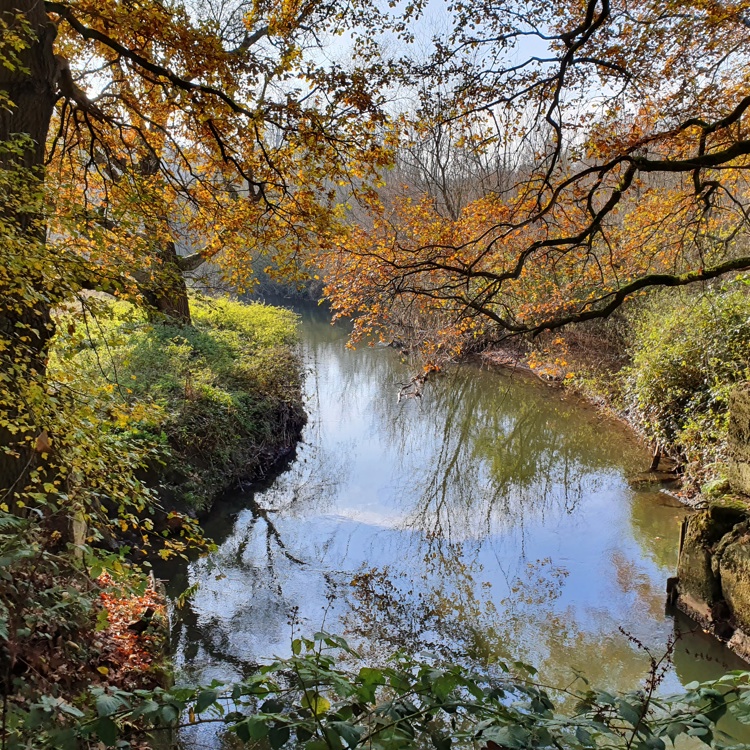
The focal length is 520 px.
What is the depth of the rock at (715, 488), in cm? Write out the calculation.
Edges: (702, 493), (728, 481)
Physical size ≈ 31.1 cm
Apparent size = sqrt((728 - 702)^2 + (493 - 481)^2) = 29 px
Distance = focal length * physical size / apparent size = 520 * 31.1 / 29 = 557.7 cm
